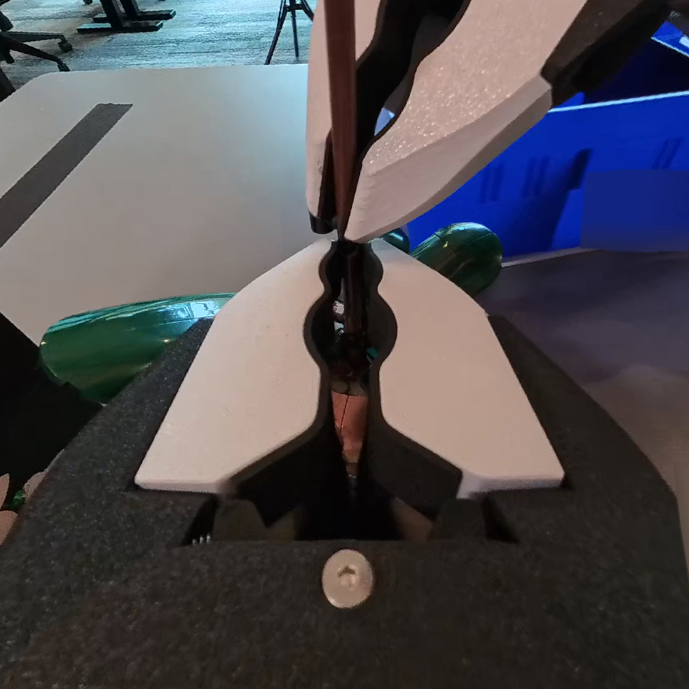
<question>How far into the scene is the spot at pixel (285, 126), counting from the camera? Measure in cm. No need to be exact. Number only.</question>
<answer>41</answer>
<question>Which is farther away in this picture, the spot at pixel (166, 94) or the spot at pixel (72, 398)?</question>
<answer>spot at pixel (166, 94)</answer>
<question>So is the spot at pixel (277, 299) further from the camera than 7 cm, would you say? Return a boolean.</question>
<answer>true</answer>
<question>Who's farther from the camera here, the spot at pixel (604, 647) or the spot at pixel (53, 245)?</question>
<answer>spot at pixel (53, 245)</answer>
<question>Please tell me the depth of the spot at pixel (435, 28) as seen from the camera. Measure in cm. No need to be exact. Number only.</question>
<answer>10</answer>
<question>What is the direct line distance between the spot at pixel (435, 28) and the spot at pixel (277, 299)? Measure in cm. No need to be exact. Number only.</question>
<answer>8</answer>
